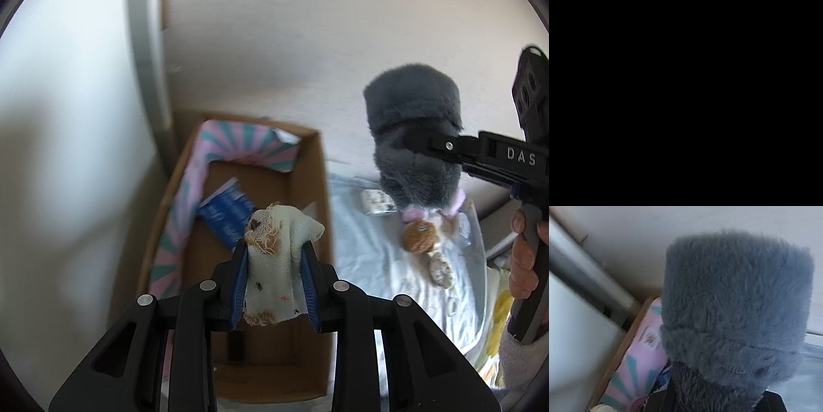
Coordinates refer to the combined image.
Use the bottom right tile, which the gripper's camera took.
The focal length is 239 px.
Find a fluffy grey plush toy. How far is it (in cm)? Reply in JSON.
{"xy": [735, 327], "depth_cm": 7.5}
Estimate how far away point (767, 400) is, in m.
0.085
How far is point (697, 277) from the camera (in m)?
0.077
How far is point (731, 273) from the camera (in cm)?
7.4
